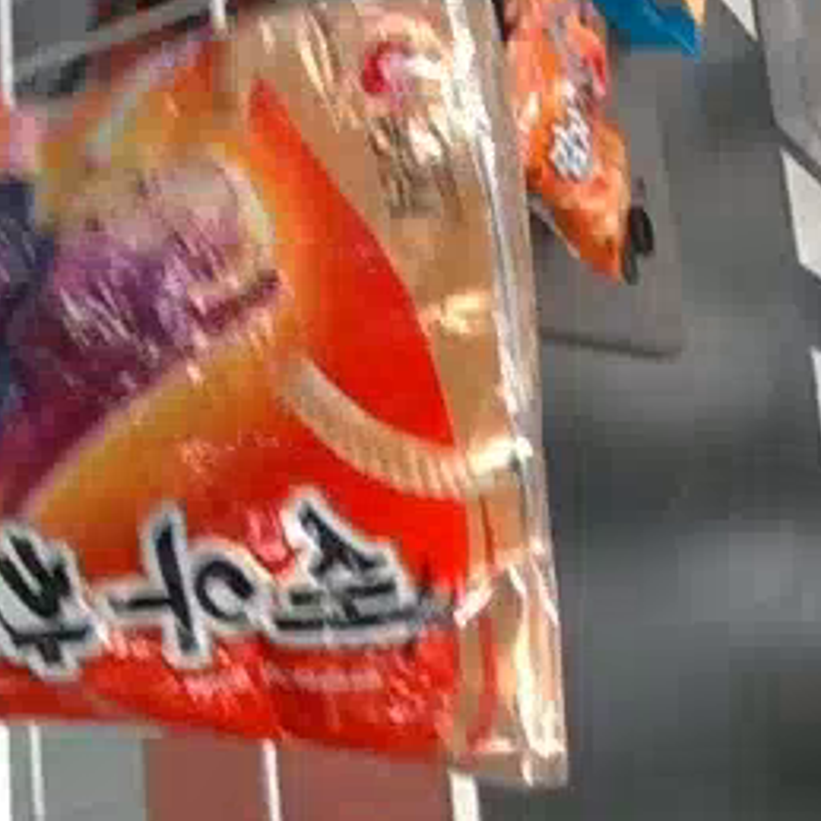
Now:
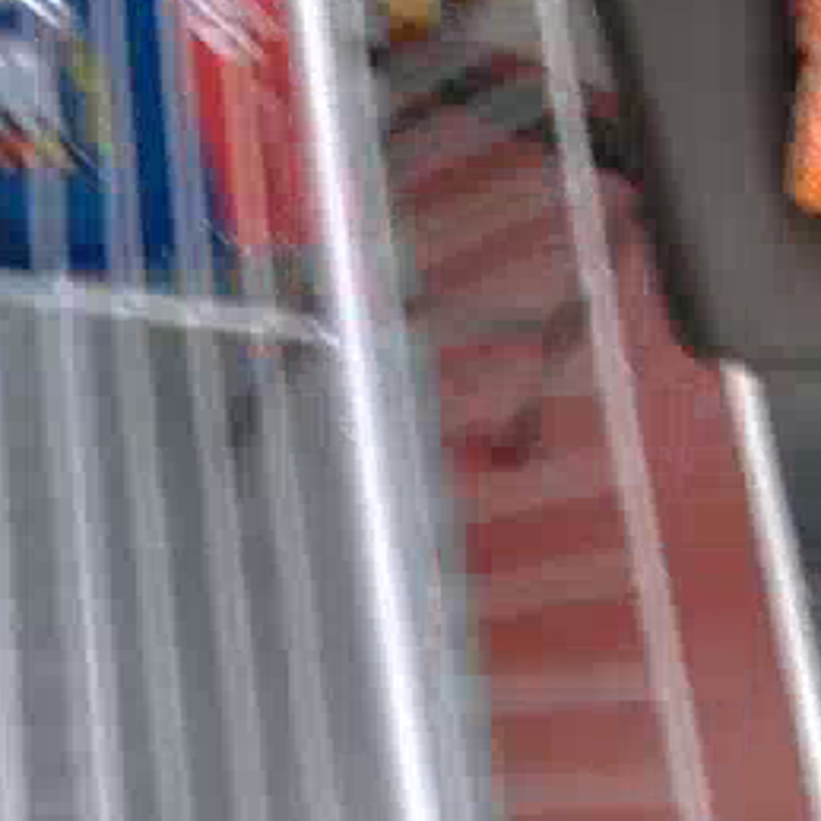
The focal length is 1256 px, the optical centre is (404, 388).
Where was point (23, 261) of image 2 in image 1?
out of view
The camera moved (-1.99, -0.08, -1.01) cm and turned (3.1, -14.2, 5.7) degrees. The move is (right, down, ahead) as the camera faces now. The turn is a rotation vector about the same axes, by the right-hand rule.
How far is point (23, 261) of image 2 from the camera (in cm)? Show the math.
Match in image 1: out of view, so can't triangulate
Depth by eye: about 40.1 cm
